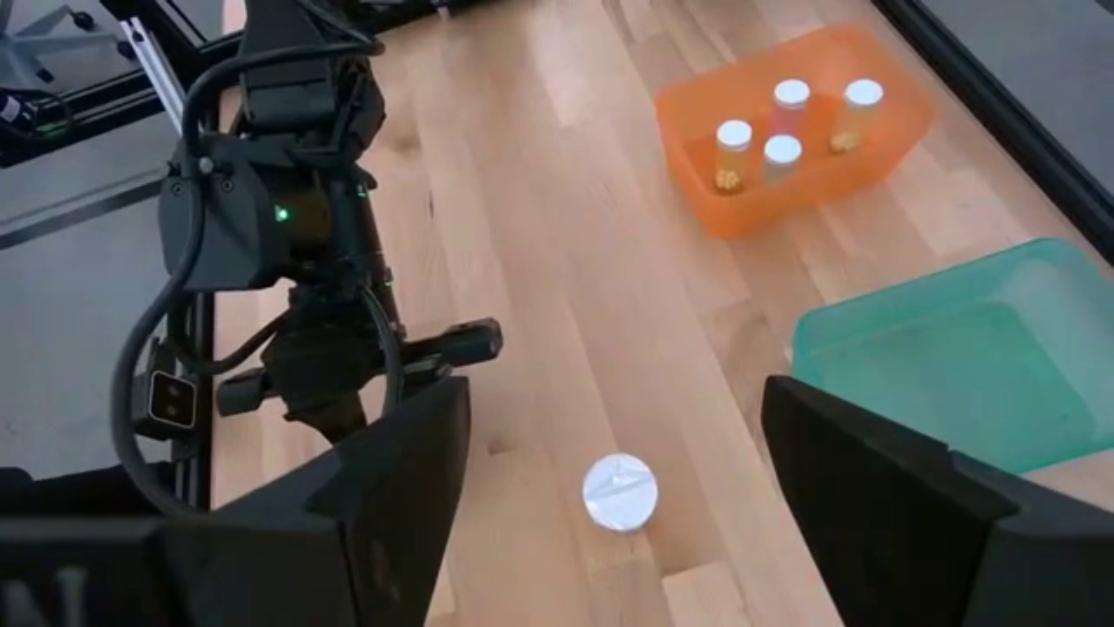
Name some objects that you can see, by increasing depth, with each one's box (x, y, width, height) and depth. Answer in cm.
1. white round cap bottle: [583, 453, 75, 80]; 34.2 cm
2. green plastic bin: [792, 239, 322, 235]; 39.7 cm
3. small bottle with white cap: [764, 134, 38, 49]; 44.0 cm
4. small bottle with white cap: [830, 78, 54, 75]; 44.6 cm
5. white round cap bottle: [844, 78, 40, 30]; 44.8 cm
6. small bottle with white cap: [714, 120, 38, 73]; 45.5 cm
7. white round cap bottle: [717, 120, 37, 32]; 45.7 cm
8. small bottle with white cap: [771, 78, 40, 56]; 46.0 cm
9. white round cap bottle: [775, 78, 36, 32]; 46.1 cm
10. orange plastic bin: [656, 26, 277, 211]; 50.6 cm

